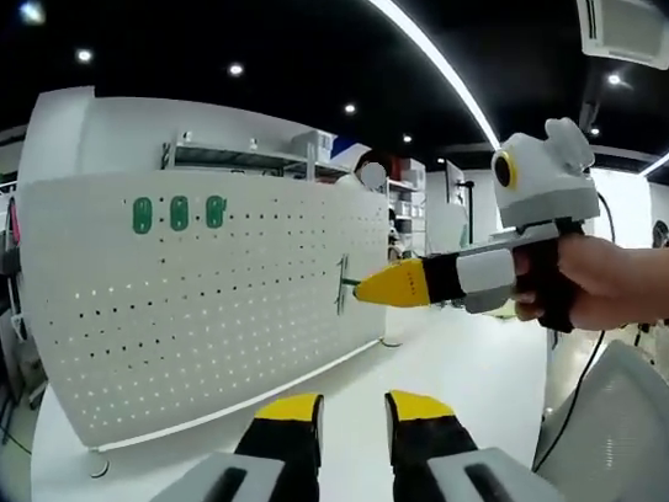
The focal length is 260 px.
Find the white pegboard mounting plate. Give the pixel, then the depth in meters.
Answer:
(195, 314), 0.313 meters

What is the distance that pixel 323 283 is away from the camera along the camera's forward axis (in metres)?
0.486

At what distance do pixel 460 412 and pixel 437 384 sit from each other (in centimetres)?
9.5

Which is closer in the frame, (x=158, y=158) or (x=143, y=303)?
(x=143, y=303)

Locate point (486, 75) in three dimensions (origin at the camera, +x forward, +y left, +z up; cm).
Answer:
(230.3, -183.3, 226.6)

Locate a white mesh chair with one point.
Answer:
[620, 444]

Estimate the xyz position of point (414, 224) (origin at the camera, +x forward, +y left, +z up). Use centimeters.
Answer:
(461.4, -146.0, 50.0)

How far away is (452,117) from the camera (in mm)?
3693

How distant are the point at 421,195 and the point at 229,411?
498.1 centimetres

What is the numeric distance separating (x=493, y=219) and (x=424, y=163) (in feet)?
6.403

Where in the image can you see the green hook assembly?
(343, 284)

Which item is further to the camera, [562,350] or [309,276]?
[562,350]

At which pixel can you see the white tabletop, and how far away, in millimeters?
(440, 375), 444 millimeters

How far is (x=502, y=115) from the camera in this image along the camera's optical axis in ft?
10.485

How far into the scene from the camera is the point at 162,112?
2.029 m

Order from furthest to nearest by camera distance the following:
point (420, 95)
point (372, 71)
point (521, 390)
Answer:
1. point (420, 95)
2. point (372, 71)
3. point (521, 390)

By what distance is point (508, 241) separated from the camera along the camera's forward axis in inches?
4.62

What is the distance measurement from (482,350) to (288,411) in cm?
61.6

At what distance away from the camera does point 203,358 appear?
31.9 cm

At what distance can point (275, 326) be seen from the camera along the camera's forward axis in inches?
16.16

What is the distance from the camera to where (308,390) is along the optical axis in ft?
1.385
